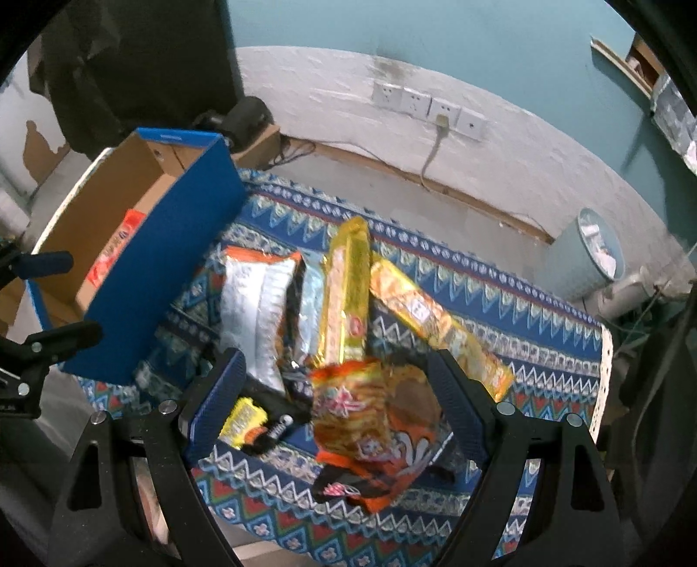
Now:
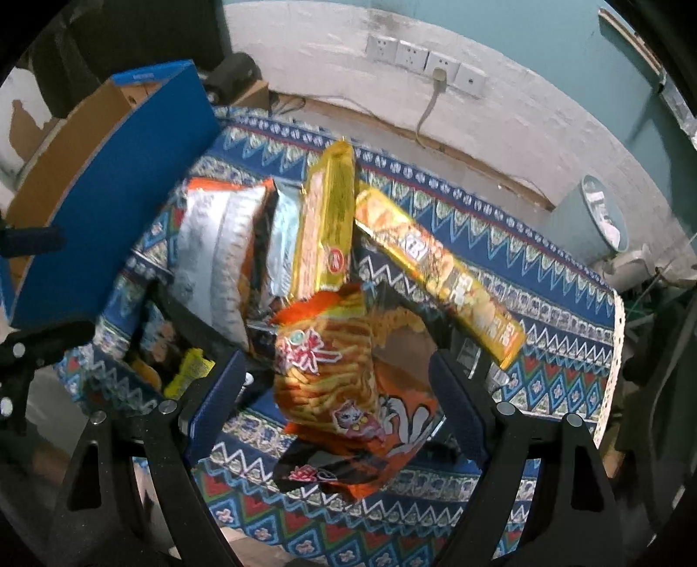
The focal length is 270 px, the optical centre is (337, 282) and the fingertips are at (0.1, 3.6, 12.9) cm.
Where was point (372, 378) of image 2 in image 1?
[386, 418]
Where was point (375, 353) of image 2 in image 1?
[388, 400]
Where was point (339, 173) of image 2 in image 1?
[357, 250]
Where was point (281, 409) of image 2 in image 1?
[317, 443]
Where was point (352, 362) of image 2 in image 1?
[372, 408]
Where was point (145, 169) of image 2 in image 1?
[183, 236]
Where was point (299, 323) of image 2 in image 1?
[332, 381]
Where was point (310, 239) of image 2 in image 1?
[334, 309]
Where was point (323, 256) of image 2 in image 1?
[346, 324]
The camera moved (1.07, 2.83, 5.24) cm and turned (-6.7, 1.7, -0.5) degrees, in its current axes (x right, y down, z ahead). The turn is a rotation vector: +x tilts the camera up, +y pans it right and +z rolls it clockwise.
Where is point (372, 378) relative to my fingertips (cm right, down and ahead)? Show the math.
Same point in image 1: (386, 418)
Lens distortion: too large to triangulate
Depth ≈ 13.8 cm
Right of the camera ≈ 1.9 cm
Down from the camera ≈ 5.2 cm
From the fingertips = (right, down, depth) − fingertips = (1.9, 5.2, 13.8) − (0.1, 3.6, 12.9) = (1.8, 1.6, 0.9) cm
Is that point where the fingertips would close? maybe
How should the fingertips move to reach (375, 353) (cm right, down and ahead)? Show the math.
Same point in image 1: (388, 400)
Lens distortion: too large to triangulate
Depth ≈ 16.4 cm
Right of the camera ≈ 2.4 cm
Down from the camera ≈ 4.5 cm
From the fingertips = (right, down, depth) − fingertips = (2.4, 4.5, 16.4) − (0.1, 3.6, 12.9) = (2.3, 0.9, 3.5) cm
Is that point where the fingertips would close? no
